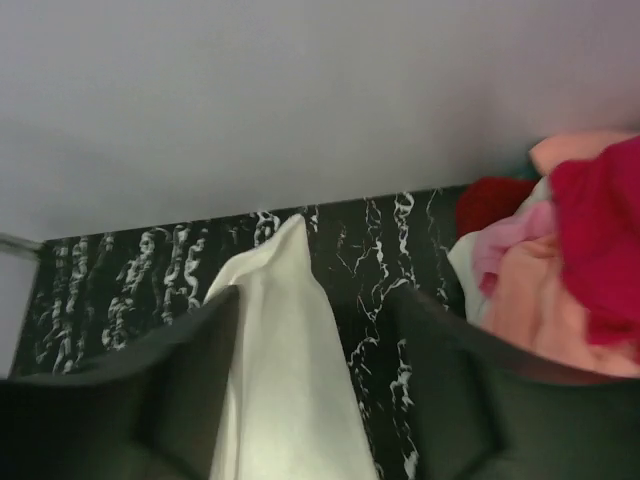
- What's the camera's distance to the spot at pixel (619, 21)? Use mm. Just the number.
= 273
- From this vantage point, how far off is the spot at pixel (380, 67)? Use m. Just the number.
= 0.32
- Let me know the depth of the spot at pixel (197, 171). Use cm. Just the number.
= 49
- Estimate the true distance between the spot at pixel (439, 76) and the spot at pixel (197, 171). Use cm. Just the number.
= 31
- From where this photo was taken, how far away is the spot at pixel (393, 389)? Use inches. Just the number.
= 19
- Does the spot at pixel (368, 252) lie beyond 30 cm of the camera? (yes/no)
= yes
